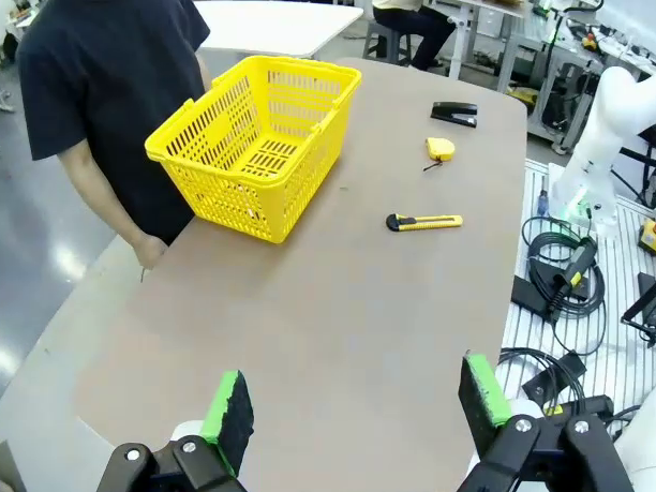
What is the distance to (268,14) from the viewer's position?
1.488m

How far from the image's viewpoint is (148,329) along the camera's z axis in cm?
57.7

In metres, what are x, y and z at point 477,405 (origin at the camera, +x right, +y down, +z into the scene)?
(0.048, 0.051, 0.110)

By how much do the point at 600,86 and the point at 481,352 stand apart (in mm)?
688

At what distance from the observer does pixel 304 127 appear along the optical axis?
0.809m

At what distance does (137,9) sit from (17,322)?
1.825m

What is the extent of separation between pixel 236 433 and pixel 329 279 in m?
0.523

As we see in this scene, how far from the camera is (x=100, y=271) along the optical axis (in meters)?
1.707

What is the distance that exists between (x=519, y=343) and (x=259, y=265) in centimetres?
53.3

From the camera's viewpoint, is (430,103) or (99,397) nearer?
(99,397)

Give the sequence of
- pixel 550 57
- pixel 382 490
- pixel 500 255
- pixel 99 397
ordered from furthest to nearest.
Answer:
1. pixel 550 57
2. pixel 500 255
3. pixel 99 397
4. pixel 382 490

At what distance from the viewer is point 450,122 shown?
908 mm

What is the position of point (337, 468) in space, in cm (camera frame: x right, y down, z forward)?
(1.2, 29.3, 45.3)

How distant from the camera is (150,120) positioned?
672mm

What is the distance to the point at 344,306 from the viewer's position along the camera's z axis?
604mm

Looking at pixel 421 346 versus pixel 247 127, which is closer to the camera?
pixel 421 346

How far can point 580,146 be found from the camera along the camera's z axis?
0.813 m

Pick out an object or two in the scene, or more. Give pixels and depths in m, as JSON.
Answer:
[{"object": "basket", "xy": [257, 142], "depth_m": 0.839}, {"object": "table", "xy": [311, 314], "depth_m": 0.596}]
